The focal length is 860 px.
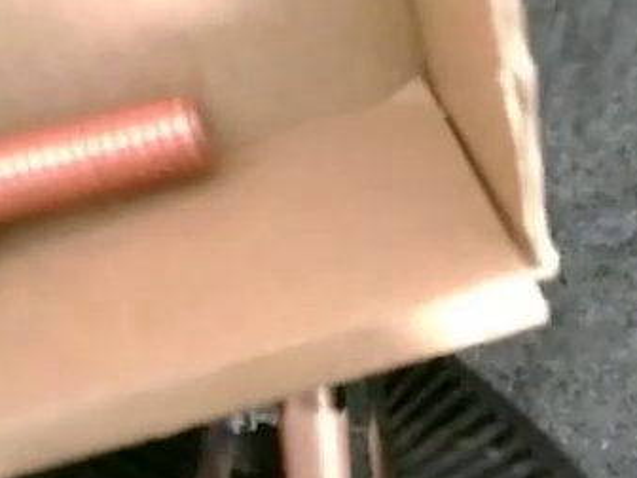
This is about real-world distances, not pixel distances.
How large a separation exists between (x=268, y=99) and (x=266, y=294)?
0.038m

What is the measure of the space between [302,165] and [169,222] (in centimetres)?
1.9

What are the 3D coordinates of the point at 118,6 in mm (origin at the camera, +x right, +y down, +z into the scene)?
(-26, -31, 114)

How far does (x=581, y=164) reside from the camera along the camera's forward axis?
0.441ft

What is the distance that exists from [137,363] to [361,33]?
2.16 inches

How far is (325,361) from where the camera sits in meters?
0.087

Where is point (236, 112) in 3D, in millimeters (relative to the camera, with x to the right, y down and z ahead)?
(-12, -18, 122)

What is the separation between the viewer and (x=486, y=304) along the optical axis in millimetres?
86

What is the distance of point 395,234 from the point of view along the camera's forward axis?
0.314 ft

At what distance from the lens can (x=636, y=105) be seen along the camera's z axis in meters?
0.131

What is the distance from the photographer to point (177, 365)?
0.286 ft

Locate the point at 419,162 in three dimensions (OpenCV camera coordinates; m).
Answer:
(0.013, -0.010, 0.107)

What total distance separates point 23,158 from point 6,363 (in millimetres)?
26

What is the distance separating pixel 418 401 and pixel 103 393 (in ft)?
0.120

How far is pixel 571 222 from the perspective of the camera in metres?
0.139

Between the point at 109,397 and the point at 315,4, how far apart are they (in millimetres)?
58

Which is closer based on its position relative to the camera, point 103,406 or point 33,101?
point 103,406

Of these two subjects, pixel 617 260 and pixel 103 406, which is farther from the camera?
pixel 617 260

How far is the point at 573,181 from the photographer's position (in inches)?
5.35

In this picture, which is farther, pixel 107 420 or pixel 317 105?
pixel 317 105

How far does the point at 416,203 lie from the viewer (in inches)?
3.91
